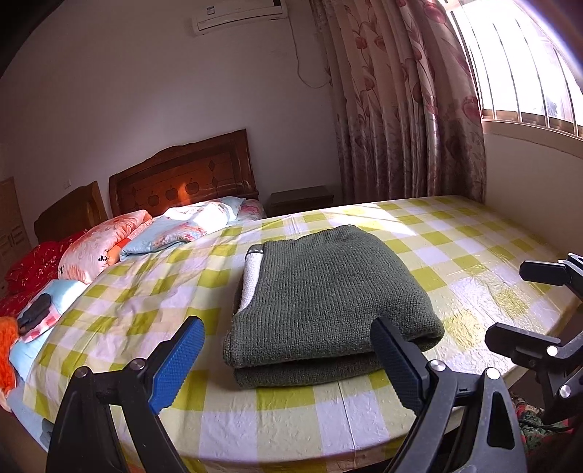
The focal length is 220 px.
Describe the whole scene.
A bedroom has a bed covered with a pale checked sheet, and a folded dark grey-green garment lies in the middle of it. Pillows and other colourful fabrics are piled on the left side, near a wooden headboard. A patterned curtain hangs beside a bright window on the right, and black and blue gripper parts show at the bottom and right edges.
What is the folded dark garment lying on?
The bed
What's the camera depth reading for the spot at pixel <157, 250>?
35.7 inches.
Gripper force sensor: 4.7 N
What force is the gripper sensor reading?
4.7 N
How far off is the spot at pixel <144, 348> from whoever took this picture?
9.6 inches.
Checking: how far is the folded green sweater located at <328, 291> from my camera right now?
8.9 inches.
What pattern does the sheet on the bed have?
A checked pattern
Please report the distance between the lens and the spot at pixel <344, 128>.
55.5 inches.
